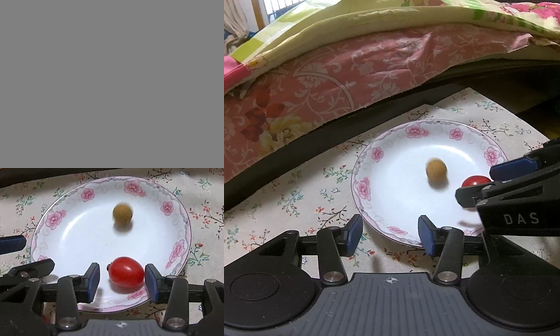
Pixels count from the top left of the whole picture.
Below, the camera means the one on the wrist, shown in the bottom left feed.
How wide do my fingers need to spread to hold the small tan round fruit near (122, 213)? Reply in plain English. The small tan round fruit near (122, 213) has a width of 2.4 cm.
Guess how far the small tan round fruit near (122, 213) is from the lens. Reply in plain English. The small tan round fruit near (122, 213) lies at roughly 21.7 cm from the camera.
What is the depth value of the red cherry tomato near (126, 272)? Reply in plain English. The z-distance from the camera to the red cherry tomato near (126, 272) is 15.6 cm.
